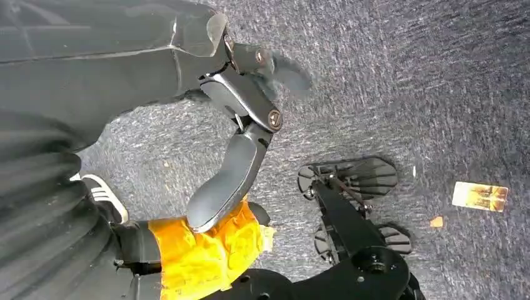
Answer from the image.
is the card at pixel (479, 197) over 10 cm wide
Yes or no? No.
